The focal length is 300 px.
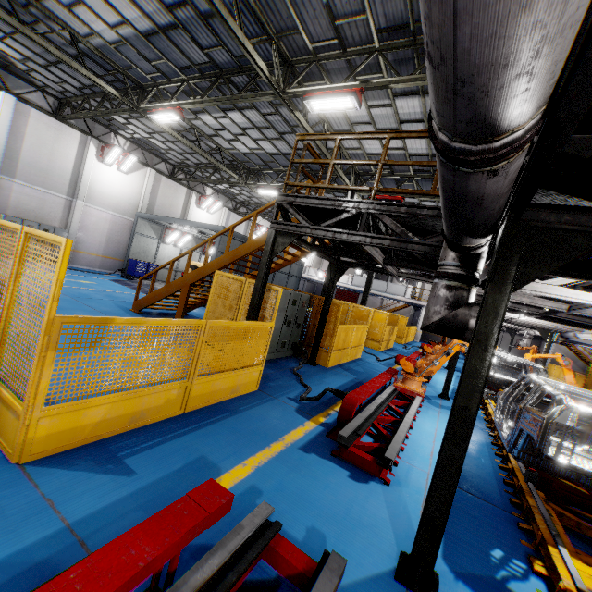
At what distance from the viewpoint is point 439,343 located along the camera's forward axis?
1870cm

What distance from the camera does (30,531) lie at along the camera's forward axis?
230 centimetres

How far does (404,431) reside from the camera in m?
5.18

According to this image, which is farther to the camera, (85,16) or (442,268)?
(85,16)

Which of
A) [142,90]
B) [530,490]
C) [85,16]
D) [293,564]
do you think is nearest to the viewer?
[293,564]

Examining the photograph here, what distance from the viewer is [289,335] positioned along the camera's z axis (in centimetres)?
970

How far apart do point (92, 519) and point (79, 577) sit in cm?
124

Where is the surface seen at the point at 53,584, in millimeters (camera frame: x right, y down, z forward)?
(-1216, 1443, 1482)

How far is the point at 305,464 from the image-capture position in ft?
13.5

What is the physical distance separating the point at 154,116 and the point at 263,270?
10.4m

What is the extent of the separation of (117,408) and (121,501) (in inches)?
46.8

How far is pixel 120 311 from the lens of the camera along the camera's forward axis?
10281mm

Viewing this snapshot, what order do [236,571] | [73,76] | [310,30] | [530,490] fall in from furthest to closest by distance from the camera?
[73,76] > [310,30] > [530,490] > [236,571]

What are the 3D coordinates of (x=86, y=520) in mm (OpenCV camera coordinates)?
(-1772, 1897, 2504)

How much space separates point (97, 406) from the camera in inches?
135

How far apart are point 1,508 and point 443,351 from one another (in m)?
8.16

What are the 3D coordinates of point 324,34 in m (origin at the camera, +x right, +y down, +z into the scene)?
(0.77, -7.11, 8.05)

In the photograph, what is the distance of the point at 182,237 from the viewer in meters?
22.1

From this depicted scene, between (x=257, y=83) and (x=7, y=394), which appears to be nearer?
(x=7, y=394)

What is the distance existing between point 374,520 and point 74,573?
9.74 ft

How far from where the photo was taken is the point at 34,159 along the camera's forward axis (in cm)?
1614

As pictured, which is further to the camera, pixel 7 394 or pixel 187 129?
pixel 187 129

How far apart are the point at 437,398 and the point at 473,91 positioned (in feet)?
33.7
